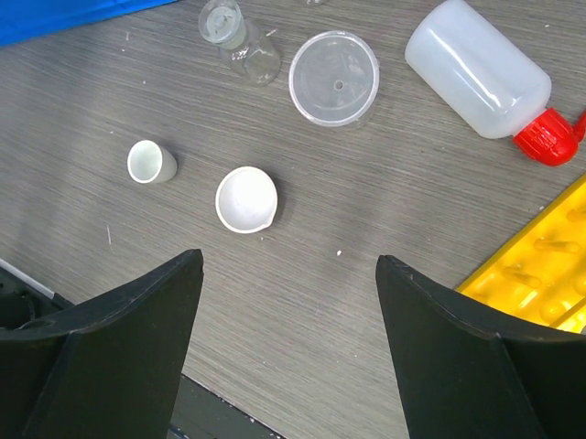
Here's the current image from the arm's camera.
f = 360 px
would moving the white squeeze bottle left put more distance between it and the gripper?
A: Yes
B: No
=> B
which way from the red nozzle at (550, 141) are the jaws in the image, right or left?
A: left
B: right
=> A
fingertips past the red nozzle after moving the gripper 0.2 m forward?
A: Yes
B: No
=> A
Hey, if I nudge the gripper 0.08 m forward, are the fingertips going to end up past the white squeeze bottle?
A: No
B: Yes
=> A
